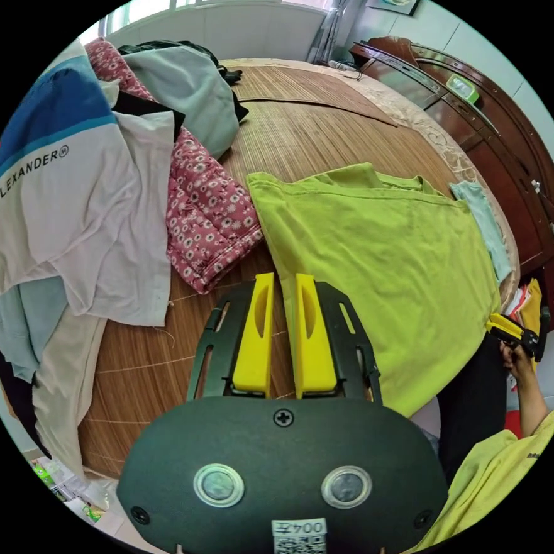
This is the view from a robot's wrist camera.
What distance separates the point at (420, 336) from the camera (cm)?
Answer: 25.6
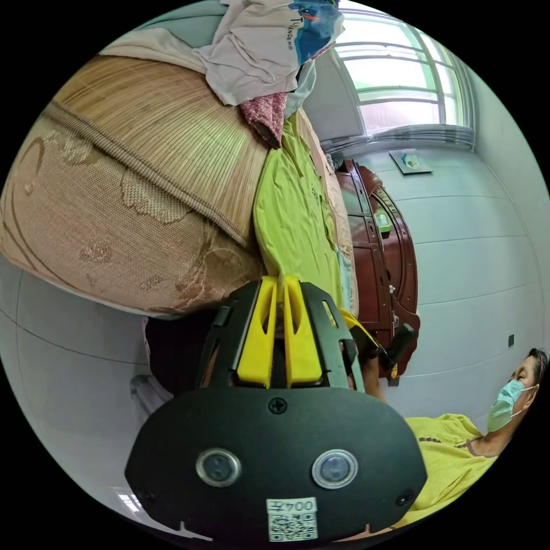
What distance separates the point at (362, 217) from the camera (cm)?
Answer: 158.5
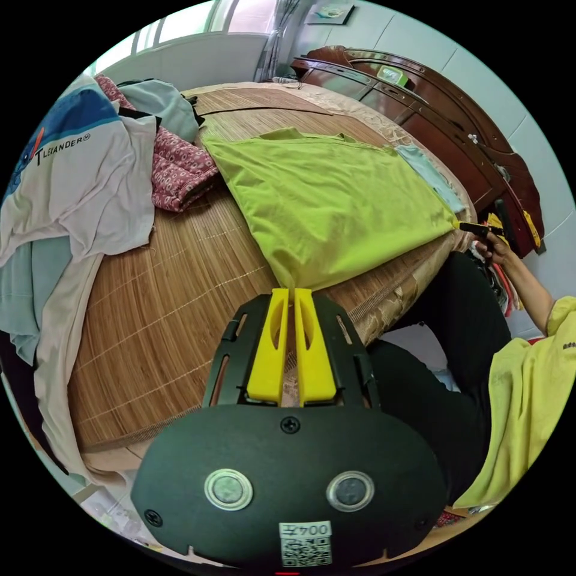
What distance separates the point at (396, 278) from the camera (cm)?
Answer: 29.8
